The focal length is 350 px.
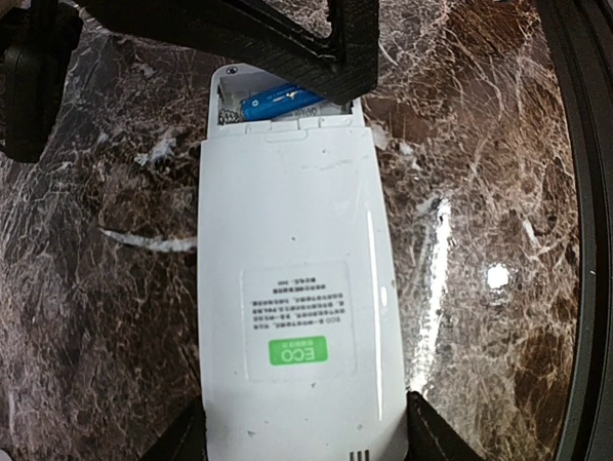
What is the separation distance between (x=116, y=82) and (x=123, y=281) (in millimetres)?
92

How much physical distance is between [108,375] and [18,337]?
4.7cm

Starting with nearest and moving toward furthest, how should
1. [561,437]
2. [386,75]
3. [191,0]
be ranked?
1. [191,0]
2. [561,437]
3. [386,75]

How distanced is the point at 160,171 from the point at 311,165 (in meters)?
0.06

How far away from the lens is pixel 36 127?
0.270 ft

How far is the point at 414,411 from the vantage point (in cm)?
8.1

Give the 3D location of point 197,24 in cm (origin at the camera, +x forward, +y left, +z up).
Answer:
(6.5, 2.4, 4.5)

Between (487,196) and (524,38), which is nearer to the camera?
(487,196)

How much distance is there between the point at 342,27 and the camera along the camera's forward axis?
8.0cm

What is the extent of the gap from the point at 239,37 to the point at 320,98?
4.1 cm

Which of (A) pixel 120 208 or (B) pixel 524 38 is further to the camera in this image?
(B) pixel 524 38

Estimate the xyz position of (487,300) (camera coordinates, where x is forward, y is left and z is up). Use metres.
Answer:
(0.106, -0.061, -0.023)

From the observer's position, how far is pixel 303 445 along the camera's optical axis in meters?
0.08

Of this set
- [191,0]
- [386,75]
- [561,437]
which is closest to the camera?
[191,0]

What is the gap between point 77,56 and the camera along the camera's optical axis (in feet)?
0.47

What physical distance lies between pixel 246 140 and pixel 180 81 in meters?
0.06

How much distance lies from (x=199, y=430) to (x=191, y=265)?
53mm

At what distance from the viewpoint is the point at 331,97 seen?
0.336ft

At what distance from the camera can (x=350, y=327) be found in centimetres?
8.8

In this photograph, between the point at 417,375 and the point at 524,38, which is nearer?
the point at 417,375

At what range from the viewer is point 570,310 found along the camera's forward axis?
10.4 cm

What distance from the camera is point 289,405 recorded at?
0.08 meters

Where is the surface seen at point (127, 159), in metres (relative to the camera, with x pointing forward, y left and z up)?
(0.123, 0.069, 0.027)
